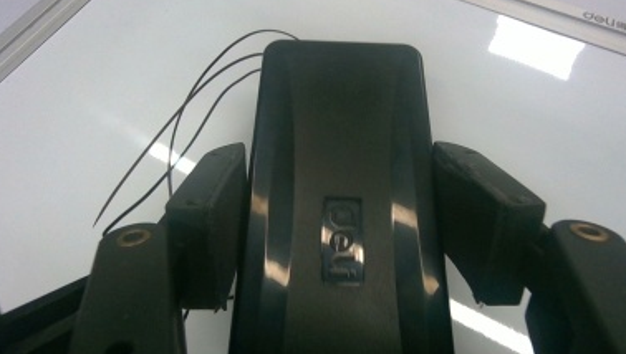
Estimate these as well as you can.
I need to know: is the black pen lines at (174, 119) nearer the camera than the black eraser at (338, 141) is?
no
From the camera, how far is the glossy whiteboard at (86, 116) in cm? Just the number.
13.8
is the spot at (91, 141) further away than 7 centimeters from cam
yes
